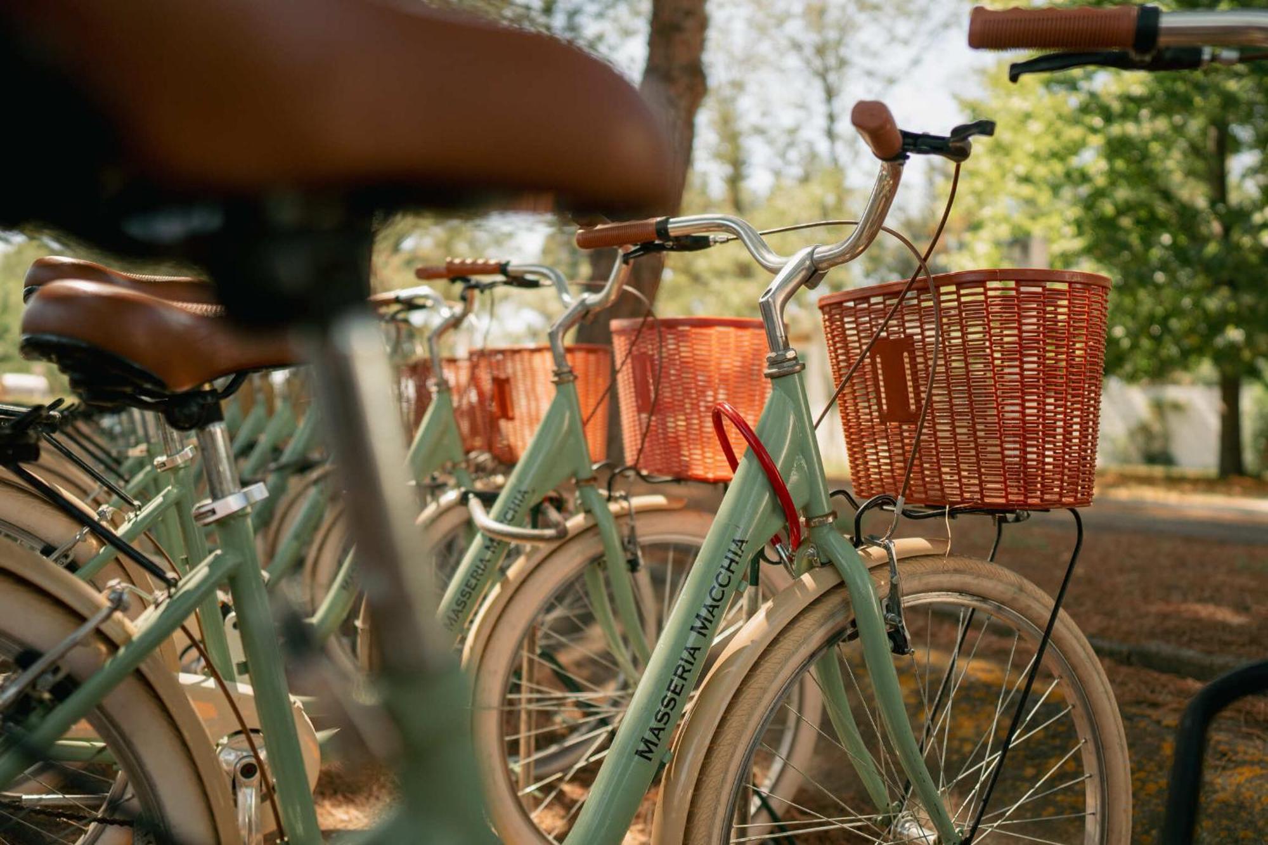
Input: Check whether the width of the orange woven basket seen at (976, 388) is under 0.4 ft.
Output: no
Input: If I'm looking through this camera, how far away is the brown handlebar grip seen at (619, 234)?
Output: 6.1 ft
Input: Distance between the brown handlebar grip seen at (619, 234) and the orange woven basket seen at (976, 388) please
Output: 1.5 ft
